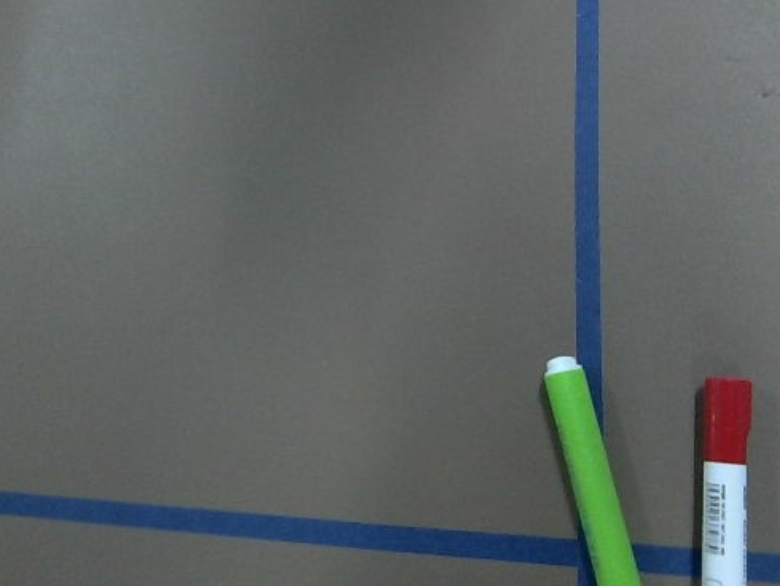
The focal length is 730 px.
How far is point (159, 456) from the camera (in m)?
0.317
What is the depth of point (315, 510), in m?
0.299
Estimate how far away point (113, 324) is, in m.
0.338
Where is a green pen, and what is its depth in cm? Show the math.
Location: (602, 519)
Edge pixels: (576, 497), (614, 487)
Apparent span = √((614 − 576)² + (497 − 487)²) = 39 px
Real span ≈ 1.5 cm
Distance = focal length × real span / apparent span = 730 × 1.5 / 39 = 28.1 cm
